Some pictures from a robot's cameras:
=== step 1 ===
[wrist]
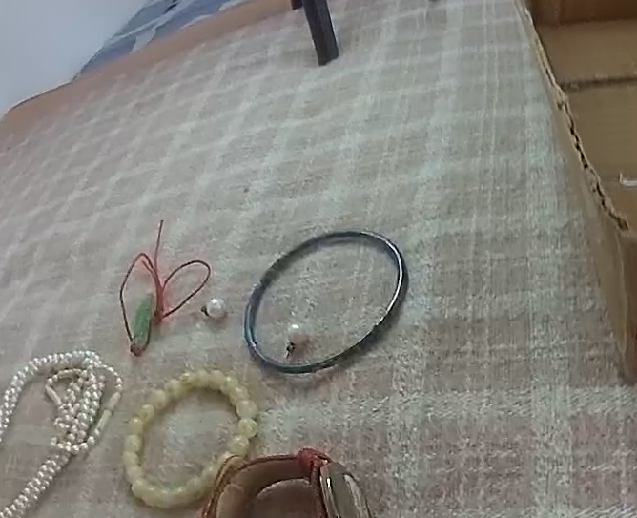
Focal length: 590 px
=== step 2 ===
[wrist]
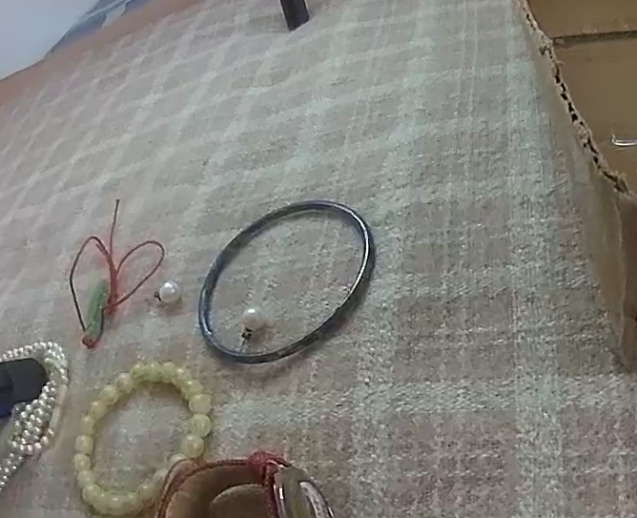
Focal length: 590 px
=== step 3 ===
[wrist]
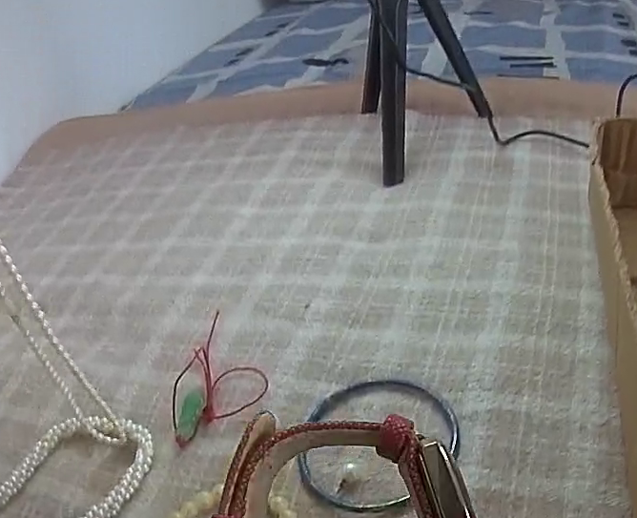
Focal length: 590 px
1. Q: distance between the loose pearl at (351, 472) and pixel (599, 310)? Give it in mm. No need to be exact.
The distance is about 153 millimetres.
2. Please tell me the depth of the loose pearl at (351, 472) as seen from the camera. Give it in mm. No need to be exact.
Its depth is about 233 millimetres.
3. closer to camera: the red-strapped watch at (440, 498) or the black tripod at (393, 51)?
the red-strapped watch
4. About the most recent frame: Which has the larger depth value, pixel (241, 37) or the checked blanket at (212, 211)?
Pixel (241, 37), I'd say.
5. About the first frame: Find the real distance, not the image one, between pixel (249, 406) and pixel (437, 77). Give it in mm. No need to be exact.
It's about 215 millimetres.
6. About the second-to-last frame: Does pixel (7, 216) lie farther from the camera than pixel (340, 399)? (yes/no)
Yes
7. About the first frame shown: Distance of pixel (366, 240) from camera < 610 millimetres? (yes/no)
Yes
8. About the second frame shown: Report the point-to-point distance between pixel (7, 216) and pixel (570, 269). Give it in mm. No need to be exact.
Looks like 373 millimetres.
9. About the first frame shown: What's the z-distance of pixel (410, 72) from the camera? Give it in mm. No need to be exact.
Looks like 341 millimetres.
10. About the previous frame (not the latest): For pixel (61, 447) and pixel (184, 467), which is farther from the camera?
The farther one is pixel (61, 447).
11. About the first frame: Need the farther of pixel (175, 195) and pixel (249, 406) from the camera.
Pixel (175, 195) is further away.
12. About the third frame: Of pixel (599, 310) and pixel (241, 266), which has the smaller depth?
Pixel (599, 310), I think.
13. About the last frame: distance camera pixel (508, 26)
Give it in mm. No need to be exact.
Close to 811 millimetres.
